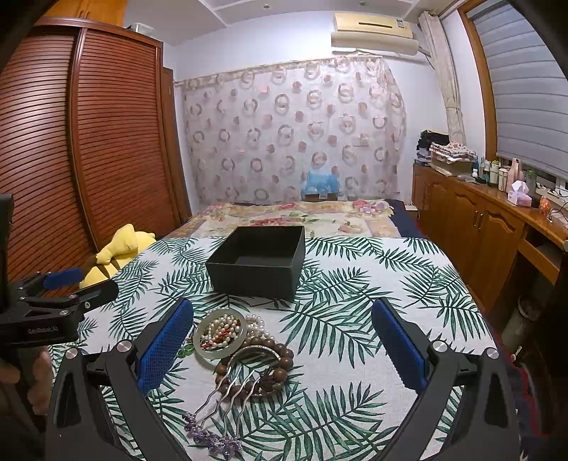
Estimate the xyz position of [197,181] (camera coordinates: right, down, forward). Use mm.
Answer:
(-987, -666, 2330)

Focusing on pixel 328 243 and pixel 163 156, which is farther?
pixel 163 156

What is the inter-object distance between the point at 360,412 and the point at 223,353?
15.2 centimetres

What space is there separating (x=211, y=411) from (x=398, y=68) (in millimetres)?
2594

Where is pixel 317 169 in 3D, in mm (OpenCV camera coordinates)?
(348, -705, 2106)

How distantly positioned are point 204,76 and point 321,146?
4.991 feet

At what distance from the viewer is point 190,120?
201.6cm

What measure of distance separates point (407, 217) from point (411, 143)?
114.0cm

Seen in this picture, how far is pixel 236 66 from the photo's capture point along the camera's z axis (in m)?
1.714

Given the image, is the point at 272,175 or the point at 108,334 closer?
the point at 108,334

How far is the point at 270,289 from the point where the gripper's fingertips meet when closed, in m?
0.171

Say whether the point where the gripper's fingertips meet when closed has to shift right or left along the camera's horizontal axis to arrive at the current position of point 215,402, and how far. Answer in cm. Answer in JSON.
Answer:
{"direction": "left", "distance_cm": 6.9}

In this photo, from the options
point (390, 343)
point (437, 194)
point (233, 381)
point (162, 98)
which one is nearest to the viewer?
point (390, 343)

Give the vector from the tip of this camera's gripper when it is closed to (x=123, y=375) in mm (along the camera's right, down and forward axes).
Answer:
(-53, 8, -83)

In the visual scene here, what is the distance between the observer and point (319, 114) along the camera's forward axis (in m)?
1.854

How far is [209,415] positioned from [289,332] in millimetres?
138

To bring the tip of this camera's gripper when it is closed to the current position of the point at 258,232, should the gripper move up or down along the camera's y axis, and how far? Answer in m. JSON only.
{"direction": "up", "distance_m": 0.050}

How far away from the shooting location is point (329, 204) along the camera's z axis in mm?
1476

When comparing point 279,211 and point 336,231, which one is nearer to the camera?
point 336,231

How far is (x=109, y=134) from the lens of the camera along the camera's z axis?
0.762 metres

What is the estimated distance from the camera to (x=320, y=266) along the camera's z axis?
1.197ft

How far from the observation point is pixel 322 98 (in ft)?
5.816

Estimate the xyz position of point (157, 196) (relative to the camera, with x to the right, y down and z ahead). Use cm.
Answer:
(-80.6, -27.8, 122.3)

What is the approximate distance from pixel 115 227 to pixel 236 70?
192.7 centimetres

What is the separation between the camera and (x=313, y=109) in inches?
72.51

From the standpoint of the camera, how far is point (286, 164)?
211.9 cm

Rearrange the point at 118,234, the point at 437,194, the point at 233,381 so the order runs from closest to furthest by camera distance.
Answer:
the point at 233,381 → the point at 118,234 → the point at 437,194
